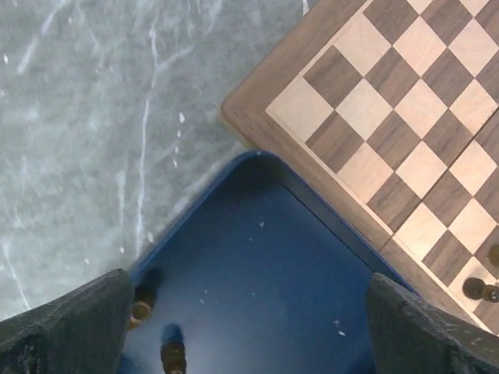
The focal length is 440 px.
<question>Forward gap along the tool axis between gripper tips and the board near (439, 102) in millimetres?</question>
<answer>178 millimetres.</answer>
<question>The board near (439, 102) sideways from the fingers: how far in millimetres?</question>
<answer>Right 126 millimetres.</answer>
